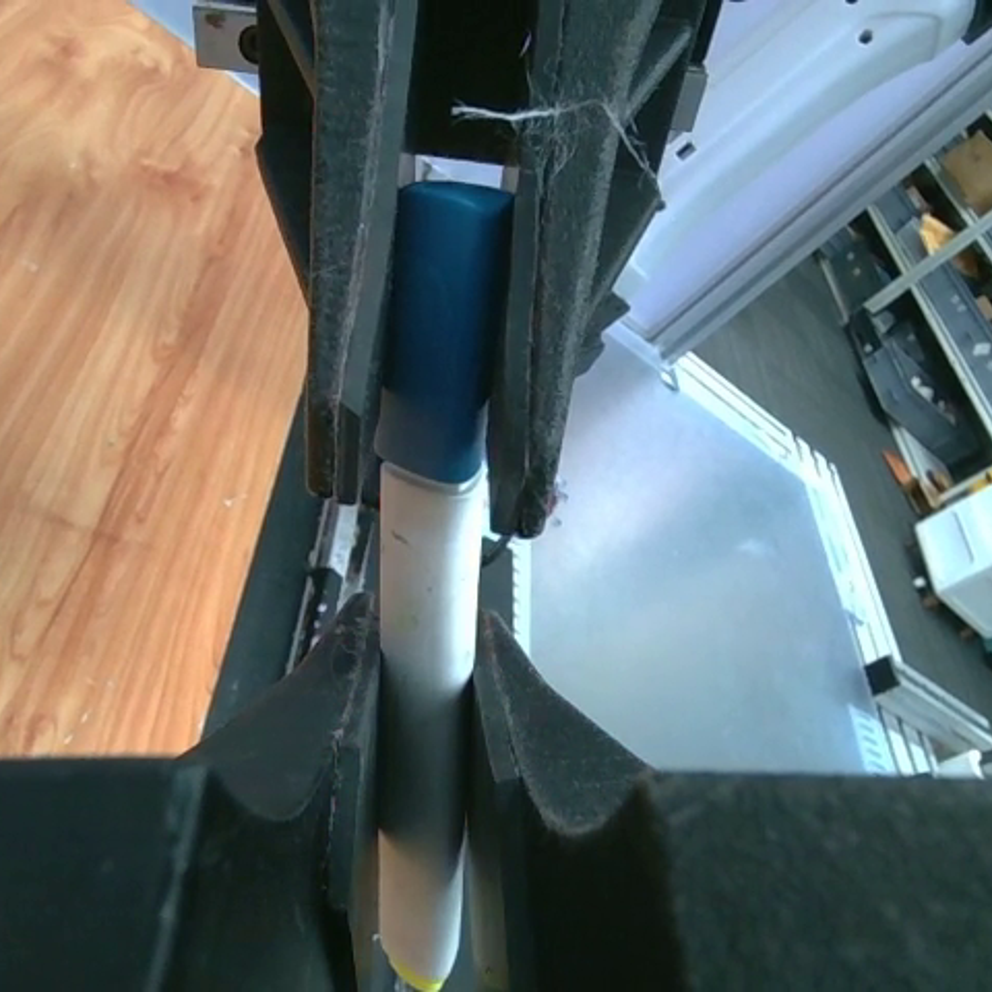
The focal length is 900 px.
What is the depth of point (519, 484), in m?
0.079
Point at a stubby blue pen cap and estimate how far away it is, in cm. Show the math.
Position in the image: (455, 215)
Opposite edges: (429, 479), (457, 184)
Span in the image = sqrt((457 - 429)^2 + (479 - 184)^2) = 296 px
True span ≈ 3.2 cm
Distance from the camera = focal length * true span / span in the image = 900 * 3.2 / 296 = 9.7 cm
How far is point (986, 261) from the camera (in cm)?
459.4
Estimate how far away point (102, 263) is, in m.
0.454
